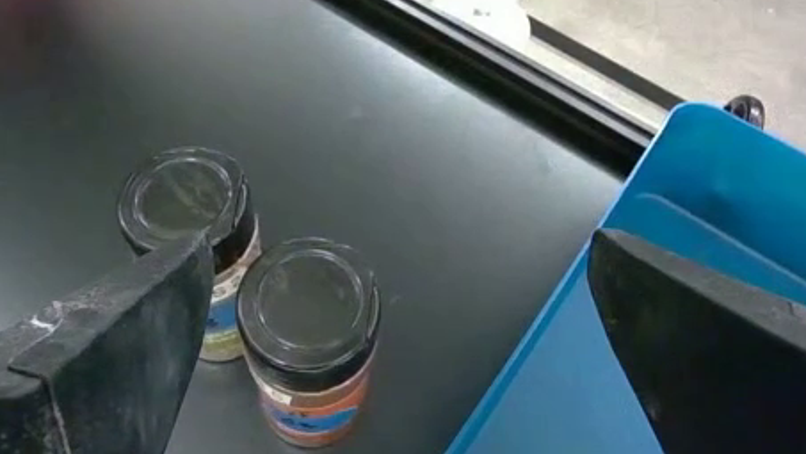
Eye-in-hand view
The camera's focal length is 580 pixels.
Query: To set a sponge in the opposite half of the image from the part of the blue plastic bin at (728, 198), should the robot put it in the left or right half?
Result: left
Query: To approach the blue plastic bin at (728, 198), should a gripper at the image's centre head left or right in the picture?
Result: right
